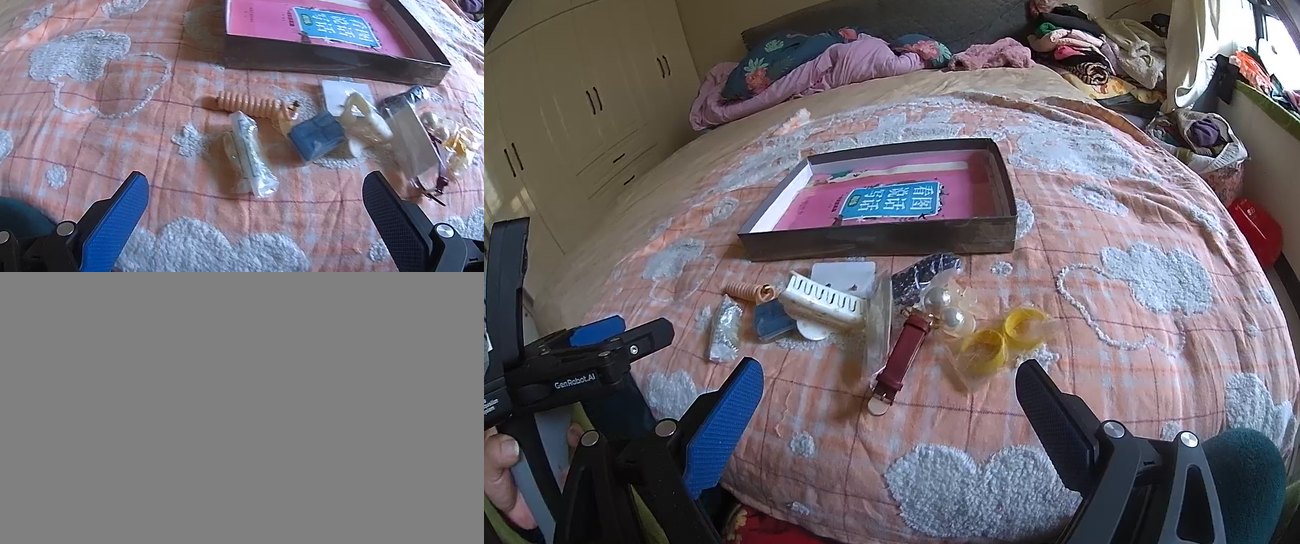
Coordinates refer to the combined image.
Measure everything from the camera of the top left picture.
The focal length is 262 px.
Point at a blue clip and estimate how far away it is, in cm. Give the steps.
Pixel: (316, 136)
Opposite edges: (307, 119), (329, 152)
Apparent span = √((329 - 307)² + (152 - 119)²) = 40 px
Physical span ≈ 3.4 cm
Depth = focal length × physical span / apparent span = 262 × 3.4 / 40 = 22.3 cm
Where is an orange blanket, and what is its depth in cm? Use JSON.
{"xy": [85, 96], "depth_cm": 22.9}
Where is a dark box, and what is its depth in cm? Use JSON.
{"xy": [333, 65], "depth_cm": 27.2}
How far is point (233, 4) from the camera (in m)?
0.36
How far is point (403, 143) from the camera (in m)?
0.23
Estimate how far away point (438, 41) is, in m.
0.40
